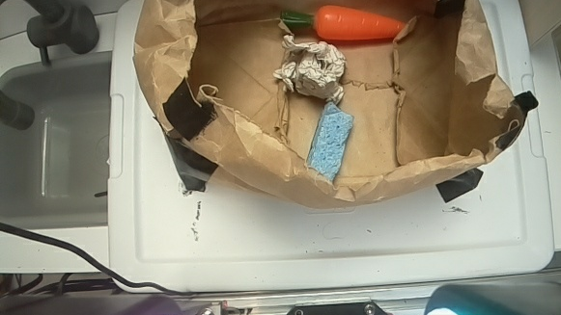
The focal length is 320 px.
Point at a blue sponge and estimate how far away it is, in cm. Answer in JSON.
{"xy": [331, 140], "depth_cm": 27.6}
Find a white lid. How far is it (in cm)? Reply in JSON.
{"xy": [339, 237], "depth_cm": 28.6}
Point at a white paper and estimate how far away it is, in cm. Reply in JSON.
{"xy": [311, 66], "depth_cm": 26.4}
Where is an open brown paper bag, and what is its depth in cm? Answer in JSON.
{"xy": [247, 155], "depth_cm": 17.4}
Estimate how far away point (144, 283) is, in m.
0.287
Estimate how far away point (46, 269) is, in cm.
29.9
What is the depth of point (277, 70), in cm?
28.8
